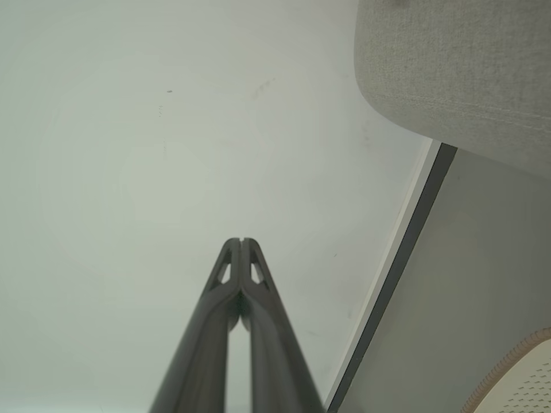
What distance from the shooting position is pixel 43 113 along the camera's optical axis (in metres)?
0.47

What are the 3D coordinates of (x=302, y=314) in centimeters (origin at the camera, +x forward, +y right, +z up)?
(74.3, 7.0, -28.5)

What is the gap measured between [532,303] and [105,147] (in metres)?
0.80

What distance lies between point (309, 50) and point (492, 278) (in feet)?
1.75

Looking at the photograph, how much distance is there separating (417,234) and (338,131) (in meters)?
0.32

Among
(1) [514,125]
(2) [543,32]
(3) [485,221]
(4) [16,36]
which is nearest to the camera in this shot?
(2) [543,32]

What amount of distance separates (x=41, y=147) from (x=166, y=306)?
1.368 feet

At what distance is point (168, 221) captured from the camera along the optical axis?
0.57 meters

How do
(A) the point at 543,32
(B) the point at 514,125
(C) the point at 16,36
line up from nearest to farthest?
(A) the point at 543,32, (B) the point at 514,125, (C) the point at 16,36

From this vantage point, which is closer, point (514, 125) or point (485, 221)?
point (514, 125)

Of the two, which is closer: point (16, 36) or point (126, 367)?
point (16, 36)

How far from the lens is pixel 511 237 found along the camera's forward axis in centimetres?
53.6

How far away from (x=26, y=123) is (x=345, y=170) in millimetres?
615

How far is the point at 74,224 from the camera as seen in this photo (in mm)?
540

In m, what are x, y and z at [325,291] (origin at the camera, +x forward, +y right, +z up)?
(0.725, 0.125, -0.217)

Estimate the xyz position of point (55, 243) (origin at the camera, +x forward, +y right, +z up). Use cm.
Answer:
(54.0, -46.0, -7.6)

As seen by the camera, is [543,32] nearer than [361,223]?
Yes

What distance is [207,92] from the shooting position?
1.726 ft

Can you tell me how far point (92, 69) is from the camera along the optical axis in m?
0.47

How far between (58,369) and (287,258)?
66.3cm

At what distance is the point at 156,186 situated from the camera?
55.7 cm

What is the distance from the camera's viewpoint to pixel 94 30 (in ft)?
1.50

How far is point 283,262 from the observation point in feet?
2.22
